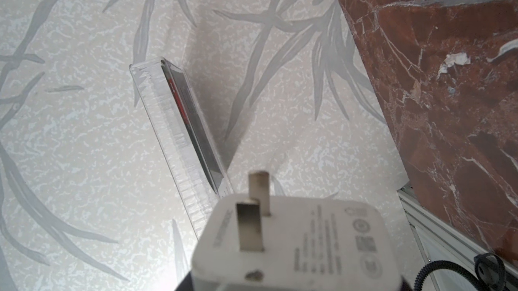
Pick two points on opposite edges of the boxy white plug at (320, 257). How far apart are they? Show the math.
Physical size: about 5.3 cm
Edge pixels: (192, 257), (394, 257)
Size in pixels = 394 - 192 = 202 px
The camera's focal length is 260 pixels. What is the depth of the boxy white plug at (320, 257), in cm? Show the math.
Depth = focal length * physical size / size in pixels = 260 * 5.3 / 202 = 6.8 cm
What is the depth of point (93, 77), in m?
0.53
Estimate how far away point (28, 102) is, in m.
0.52
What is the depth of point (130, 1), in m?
0.53
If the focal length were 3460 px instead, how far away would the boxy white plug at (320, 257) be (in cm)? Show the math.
Depth = focal length * physical size / size in pixels = 3460 * 5.3 / 202 = 90.8 cm
